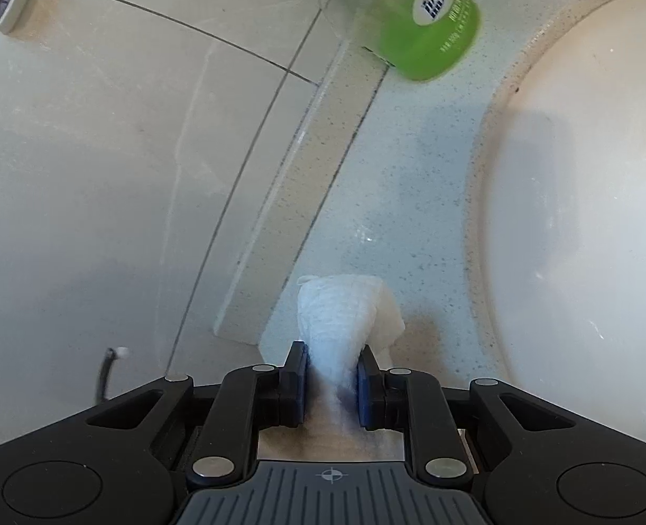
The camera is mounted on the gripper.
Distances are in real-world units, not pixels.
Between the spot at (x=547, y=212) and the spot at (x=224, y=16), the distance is 28.6 cm.
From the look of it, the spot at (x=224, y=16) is 27.7 cm from the camera.
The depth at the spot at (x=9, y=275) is 28.6 cm.
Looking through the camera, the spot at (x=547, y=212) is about 21.0 cm away.
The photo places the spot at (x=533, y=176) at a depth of 21.6 cm.
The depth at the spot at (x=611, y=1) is 15.3 cm.
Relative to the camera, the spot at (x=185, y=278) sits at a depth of 35.1 cm.
